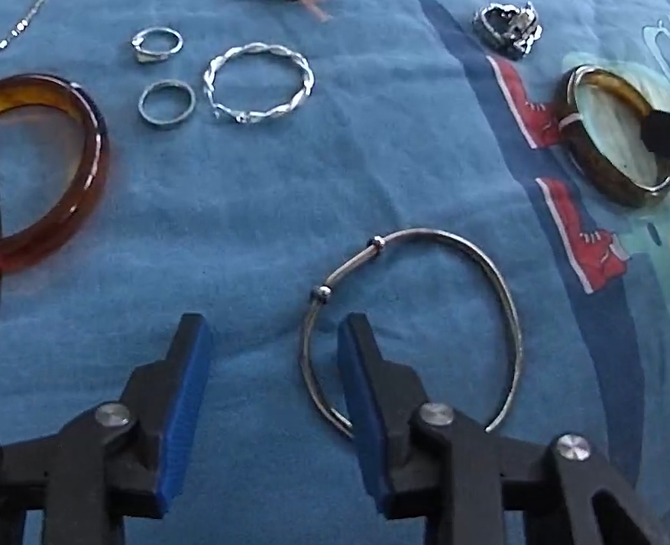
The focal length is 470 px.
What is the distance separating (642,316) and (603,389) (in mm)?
36

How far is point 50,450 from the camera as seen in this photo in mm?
71

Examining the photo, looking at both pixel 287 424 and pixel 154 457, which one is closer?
pixel 154 457

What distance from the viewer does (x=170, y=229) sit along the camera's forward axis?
13.7 cm

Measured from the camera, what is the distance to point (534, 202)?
0.161 m

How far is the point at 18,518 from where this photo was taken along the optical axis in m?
0.064

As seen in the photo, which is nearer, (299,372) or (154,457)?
(154,457)

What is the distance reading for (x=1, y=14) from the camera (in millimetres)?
154

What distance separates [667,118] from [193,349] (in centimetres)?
19.6

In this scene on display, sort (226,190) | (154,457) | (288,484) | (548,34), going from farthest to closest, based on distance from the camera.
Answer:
(548,34)
(226,190)
(288,484)
(154,457)

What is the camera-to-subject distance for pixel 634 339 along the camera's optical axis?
0.150 meters

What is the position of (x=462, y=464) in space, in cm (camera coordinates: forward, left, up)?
(7.2, -2.2, -3.2)

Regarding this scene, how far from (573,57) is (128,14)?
0.218 metres

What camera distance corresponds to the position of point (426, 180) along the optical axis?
0.155 m

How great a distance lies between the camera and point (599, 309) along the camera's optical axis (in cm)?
15.0

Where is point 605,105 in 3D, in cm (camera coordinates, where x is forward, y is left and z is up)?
(19.4, -13.7, 7.5)

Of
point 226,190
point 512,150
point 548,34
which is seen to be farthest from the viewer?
point 548,34

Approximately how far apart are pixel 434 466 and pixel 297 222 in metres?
0.088

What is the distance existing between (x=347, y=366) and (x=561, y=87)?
0.544 ft

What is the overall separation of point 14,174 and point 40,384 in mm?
74

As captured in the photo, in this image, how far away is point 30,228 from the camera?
121 millimetres

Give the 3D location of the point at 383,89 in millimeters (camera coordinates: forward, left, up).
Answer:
(166, -20, 68)

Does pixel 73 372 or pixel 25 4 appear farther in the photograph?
pixel 25 4
